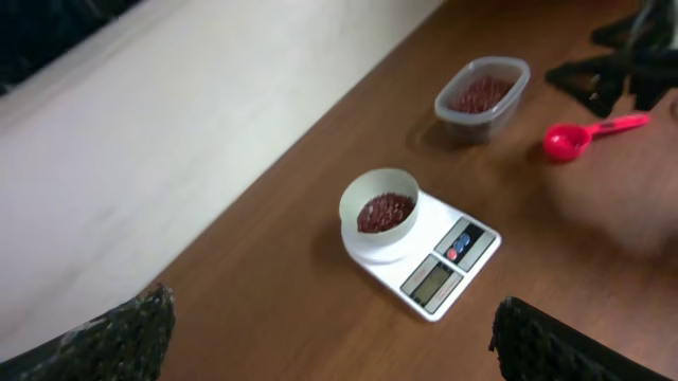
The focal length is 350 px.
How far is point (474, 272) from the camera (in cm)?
45.3
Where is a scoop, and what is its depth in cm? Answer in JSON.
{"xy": [568, 137], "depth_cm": 52.7}
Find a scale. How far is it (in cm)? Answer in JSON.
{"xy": [427, 266], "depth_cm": 47.5}
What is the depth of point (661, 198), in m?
0.434
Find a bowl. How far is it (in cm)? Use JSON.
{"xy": [387, 180], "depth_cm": 54.0}
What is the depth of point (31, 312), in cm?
59.8
